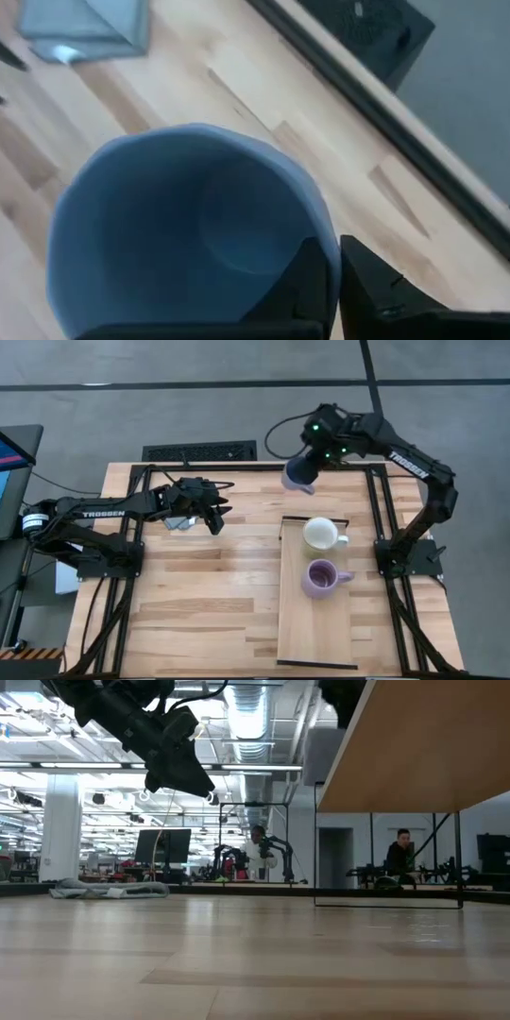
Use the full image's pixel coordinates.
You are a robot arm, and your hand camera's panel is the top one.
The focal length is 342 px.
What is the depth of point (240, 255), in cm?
17.0
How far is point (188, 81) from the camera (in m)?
0.425
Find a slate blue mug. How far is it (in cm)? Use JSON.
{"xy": [180, 227], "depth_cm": 15.4}
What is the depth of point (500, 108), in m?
1.259
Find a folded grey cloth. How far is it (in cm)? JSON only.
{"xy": [87, 24], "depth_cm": 42.7}
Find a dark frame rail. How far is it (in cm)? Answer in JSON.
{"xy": [394, 120], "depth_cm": 39.4}
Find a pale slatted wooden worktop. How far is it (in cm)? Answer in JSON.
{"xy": [267, 120], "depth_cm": 41.4}
